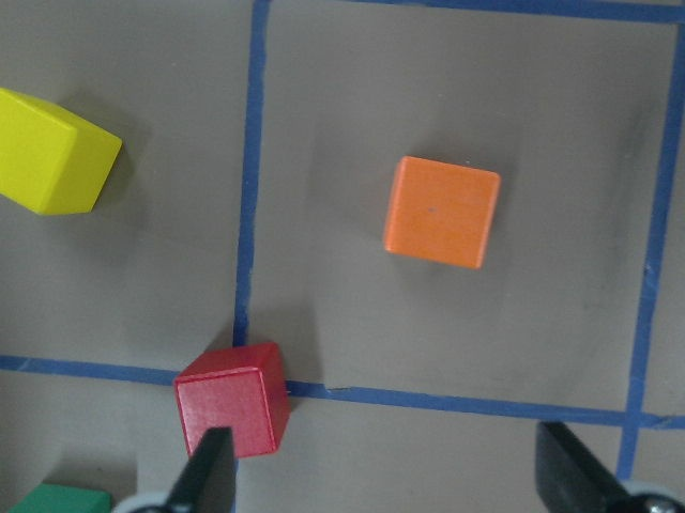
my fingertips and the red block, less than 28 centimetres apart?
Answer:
yep
